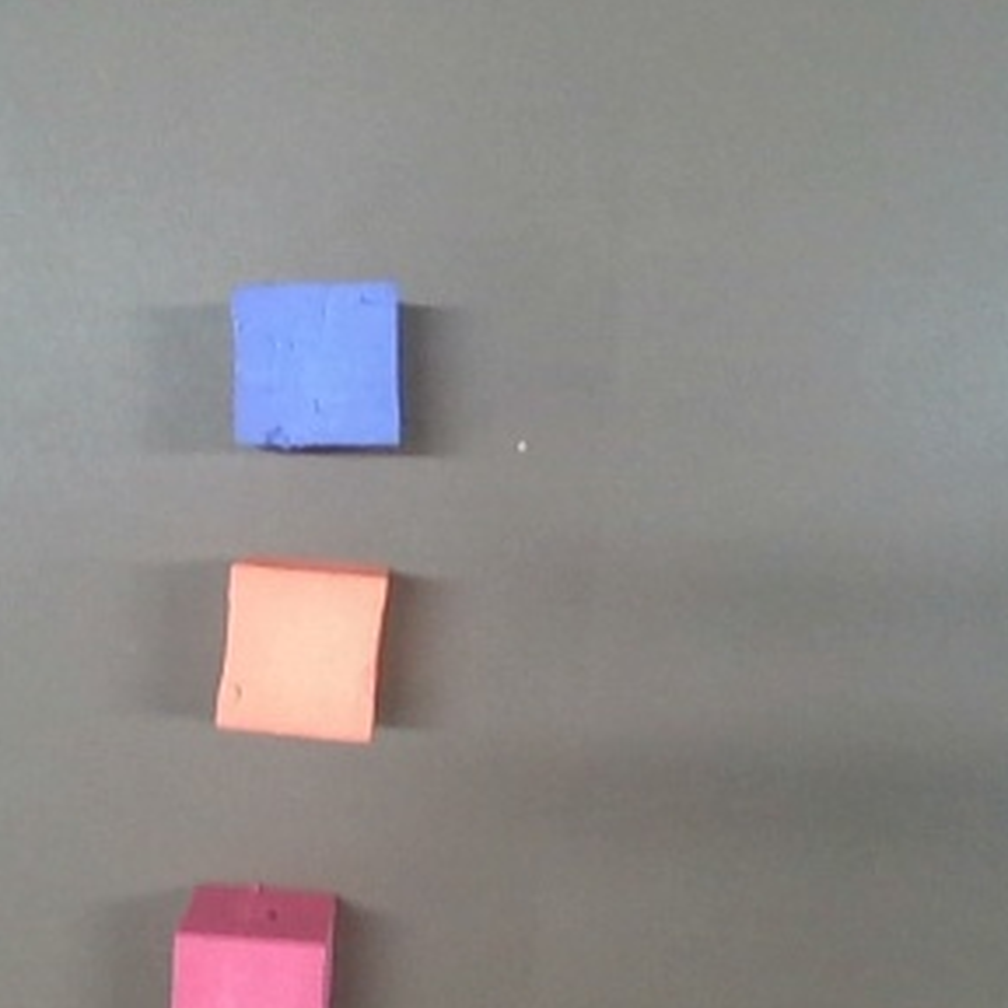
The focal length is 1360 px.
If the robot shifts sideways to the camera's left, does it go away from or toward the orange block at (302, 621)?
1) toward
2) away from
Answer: 1) toward
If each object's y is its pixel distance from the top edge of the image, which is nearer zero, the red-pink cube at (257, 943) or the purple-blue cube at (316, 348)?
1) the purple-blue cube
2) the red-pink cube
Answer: 1) the purple-blue cube
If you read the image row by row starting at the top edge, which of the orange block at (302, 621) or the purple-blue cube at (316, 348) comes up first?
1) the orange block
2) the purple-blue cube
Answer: 2) the purple-blue cube
